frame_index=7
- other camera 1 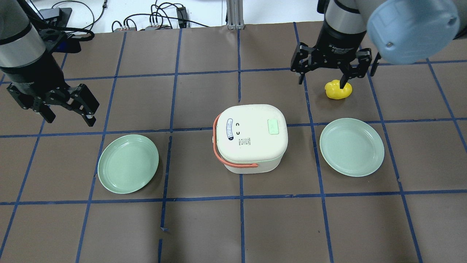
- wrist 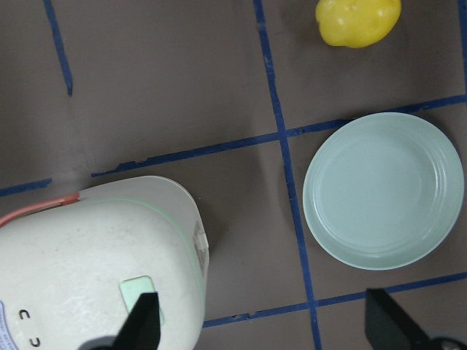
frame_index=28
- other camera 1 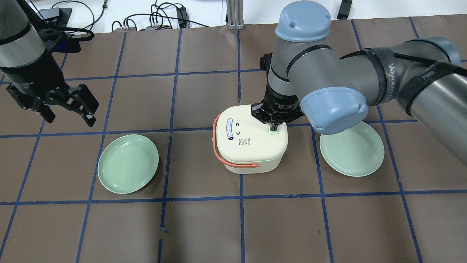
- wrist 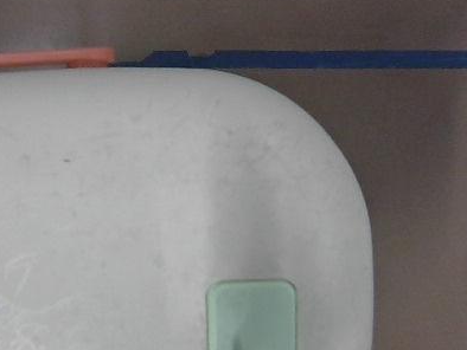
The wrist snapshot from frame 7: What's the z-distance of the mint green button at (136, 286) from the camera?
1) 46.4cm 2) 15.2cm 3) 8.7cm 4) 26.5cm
4
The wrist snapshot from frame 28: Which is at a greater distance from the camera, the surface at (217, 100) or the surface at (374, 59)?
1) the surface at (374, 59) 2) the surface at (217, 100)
1
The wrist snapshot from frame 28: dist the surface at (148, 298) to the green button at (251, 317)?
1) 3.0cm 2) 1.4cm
1
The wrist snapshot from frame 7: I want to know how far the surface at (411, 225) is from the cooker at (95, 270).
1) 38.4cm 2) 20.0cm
1
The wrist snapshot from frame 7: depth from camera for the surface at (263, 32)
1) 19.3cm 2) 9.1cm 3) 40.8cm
3
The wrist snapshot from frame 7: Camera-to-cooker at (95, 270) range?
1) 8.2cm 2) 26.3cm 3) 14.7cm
2
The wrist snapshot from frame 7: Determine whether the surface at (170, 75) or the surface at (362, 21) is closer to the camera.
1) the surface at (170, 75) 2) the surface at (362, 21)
2
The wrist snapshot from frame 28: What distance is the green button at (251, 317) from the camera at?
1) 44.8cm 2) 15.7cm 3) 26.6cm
2
